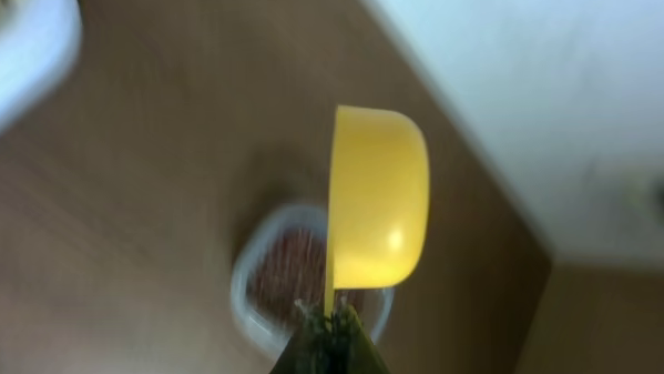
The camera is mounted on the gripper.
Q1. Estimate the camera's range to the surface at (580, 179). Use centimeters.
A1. 51.5

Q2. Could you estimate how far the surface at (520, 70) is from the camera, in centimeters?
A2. 43.5

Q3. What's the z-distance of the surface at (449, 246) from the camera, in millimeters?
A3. 532

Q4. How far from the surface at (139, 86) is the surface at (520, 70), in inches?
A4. 16.6

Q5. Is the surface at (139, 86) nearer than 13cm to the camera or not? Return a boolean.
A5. false

